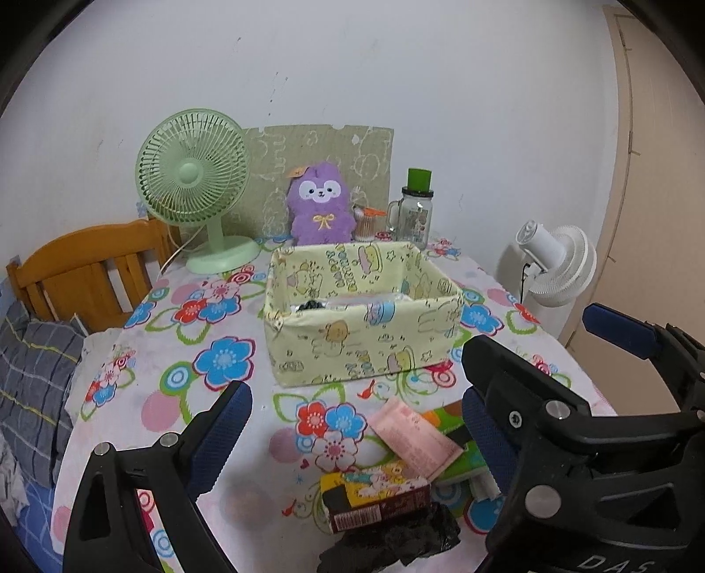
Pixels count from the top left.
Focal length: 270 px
(1) quick q: the floral table at column 185, row 344 farther from cam than the purple plush at column 321, row 209? Answer yes or no.
Solution: No.
(2) Kindly provide the distance between the floral table at column 185, row 344 and the pink packet at column 414, row 436. I need it in millimeters.
Solution: 315 mm or so.
(3) how far away is the purple plush at column 321, row 209 from the small printed carton at column 375, row 498
I need it in millimeters.
Solution: Around 522 mm.
(4) Could you estimate how far the pale yellow fabric box at column 365, row 347 is from the camera in millimeters?
Solution: Close to 262 mm.
(5) Based on this photo, what's the distance between the green desk fan at column 193, row 185 and the pale yellow fabric box at column 365, row 347 in millimeters?
Solution: approx 380 mm
(6) In terms of distance from the camera, does the pink packet at column 414, row 436 exceed the green desk fan at column 193, row 185? Answer yes or no.
Solution: No.
